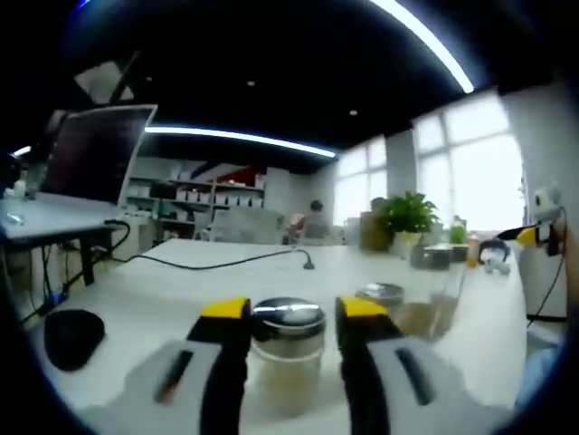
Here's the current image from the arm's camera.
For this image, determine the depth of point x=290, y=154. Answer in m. about 5.32 m
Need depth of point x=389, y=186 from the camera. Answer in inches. about 115 in
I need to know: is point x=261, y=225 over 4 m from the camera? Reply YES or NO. NO
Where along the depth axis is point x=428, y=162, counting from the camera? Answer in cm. about 220 cm
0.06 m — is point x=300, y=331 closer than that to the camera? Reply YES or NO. NO
